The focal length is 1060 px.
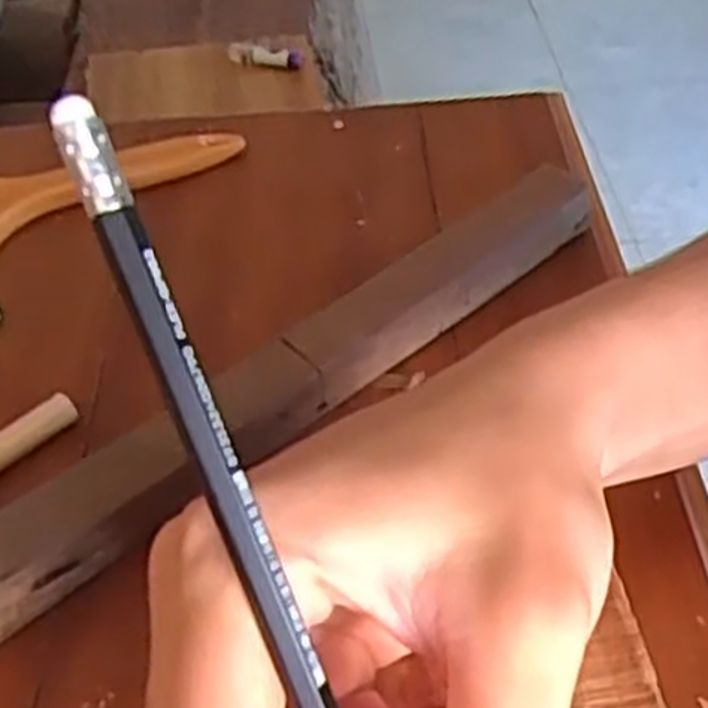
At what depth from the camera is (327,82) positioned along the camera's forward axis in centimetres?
115.6

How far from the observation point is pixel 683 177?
1.70m

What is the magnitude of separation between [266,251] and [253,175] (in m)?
0.06

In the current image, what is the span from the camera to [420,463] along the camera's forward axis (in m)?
0.20

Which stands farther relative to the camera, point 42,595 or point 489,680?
point 42,595

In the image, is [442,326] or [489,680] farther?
[442,326]

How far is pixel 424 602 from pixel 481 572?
12 millimetres

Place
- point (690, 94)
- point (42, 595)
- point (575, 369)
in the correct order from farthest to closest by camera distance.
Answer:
point (690, 94)
point (42, 595)
point (575, 369)

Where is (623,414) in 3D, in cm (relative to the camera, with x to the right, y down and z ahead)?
(6.3, 1.4, 24.3)

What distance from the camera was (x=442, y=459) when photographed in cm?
20.7

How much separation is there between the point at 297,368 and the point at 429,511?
0.17 metres

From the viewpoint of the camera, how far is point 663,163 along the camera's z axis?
171.2 cm

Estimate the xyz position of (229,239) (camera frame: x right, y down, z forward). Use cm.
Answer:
(-5.2, -4.8, 46.3)

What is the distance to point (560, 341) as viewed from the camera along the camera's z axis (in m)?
0.24

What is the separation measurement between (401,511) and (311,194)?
311 millimetres

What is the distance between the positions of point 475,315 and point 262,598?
0.25 metres

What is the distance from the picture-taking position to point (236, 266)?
447 mm

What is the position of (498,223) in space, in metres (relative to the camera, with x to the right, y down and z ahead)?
(0.057, -0.051, 0.421)

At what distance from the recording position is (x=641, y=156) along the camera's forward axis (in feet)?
5.67

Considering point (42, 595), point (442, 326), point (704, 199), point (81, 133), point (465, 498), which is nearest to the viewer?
point (81, 133)

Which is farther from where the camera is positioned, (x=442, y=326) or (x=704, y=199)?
(x=704, y=199)

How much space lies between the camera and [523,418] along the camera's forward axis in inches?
8.71
